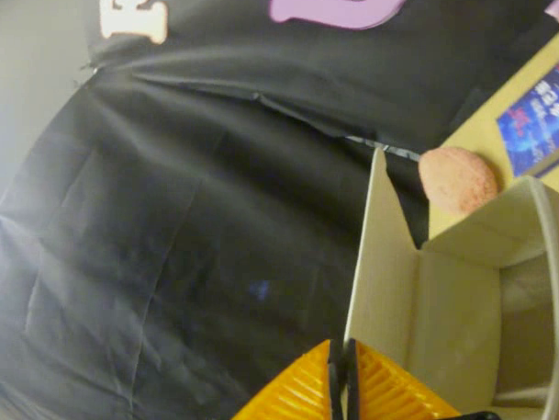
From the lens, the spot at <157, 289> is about 68 centimetres away.
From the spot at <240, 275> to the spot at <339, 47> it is 72 centimetres.
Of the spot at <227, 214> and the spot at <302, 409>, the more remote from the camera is the spot at <227, 214>.
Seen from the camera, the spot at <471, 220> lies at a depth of 29 centimetres.
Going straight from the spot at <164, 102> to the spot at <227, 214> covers 52 centimetres.
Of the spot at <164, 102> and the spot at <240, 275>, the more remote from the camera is the spot at <164, 102>.
